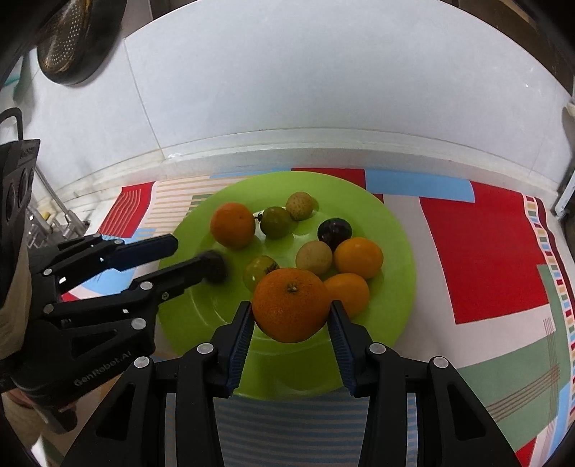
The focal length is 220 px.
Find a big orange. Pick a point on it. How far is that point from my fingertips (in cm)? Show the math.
Where the fingertips would meet: pixel (292, 307), depth ~ 12.9 cm
Big orange: pixel (290, 302), depth ~ 10.2 cm
Forward = object depth - fingertip depth = 10.2 - 12.9 = -2.7 cm
Right of the fingertips ~ -0.1 cm
Down from the fingertips ~ -1.1 cm
Distance = sqrt(forward**2 + right**2 + down**2) = sqrt((-2.7)**2 + (-0.1)**2 + (-1.1)**2) = 2.9 cm
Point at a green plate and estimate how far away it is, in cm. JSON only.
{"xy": [278, 370], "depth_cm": 12.4}
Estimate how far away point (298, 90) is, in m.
0.191
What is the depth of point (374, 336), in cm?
12.8
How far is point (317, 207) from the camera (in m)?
0.215
